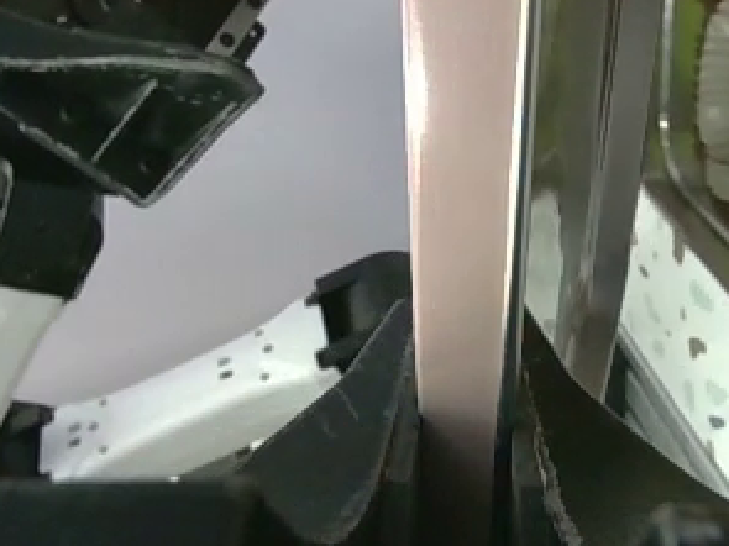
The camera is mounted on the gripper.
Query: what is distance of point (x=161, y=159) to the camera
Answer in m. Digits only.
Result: 0.321
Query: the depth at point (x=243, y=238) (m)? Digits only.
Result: 0.890
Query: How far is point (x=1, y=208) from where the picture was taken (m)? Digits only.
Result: 0.446
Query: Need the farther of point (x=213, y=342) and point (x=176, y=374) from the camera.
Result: point (x=213, y=342)
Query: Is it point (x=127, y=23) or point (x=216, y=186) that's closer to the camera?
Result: point (x=127, y=23)
